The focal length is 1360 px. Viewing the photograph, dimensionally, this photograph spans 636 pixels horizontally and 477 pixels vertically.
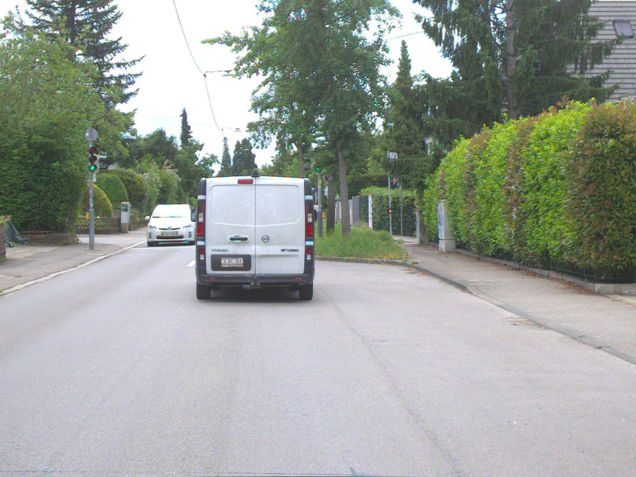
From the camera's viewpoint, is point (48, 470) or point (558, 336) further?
point (558, 336)

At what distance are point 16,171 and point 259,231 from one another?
28.1 metres

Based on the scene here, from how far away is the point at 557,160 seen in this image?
24.9m

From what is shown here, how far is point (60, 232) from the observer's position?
46507 mm

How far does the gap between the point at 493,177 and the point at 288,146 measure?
3270cm

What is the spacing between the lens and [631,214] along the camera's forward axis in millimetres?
21866

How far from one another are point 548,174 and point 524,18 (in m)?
19.9

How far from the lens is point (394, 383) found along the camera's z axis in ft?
39.7

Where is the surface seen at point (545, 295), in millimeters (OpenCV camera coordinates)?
(3740, 933, 22521)

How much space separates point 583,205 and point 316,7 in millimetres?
15635

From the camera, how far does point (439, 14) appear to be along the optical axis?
44.6m

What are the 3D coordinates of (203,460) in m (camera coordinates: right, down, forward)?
(-0.69, 1.33, 8.24)

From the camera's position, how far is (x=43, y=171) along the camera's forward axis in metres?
46.7

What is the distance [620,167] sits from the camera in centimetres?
2176

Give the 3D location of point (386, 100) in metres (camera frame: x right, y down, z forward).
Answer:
(1.86, -3.76, 37.37)

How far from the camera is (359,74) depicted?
37.1m

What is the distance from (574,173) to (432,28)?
78.2ft

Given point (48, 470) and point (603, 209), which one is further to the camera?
point (603, 209)

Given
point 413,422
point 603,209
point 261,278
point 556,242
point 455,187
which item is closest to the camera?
point 413,422

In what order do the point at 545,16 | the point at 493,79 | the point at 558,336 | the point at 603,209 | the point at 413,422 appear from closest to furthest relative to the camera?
the point at 413,422 → the point at 558,336 → the point at 603,209 → the point at 545,16 → the point at 493,79

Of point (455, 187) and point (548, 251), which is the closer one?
point (548, 251)

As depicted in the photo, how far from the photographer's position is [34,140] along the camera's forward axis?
1833 inches

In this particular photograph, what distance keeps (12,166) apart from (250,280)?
93.1ft
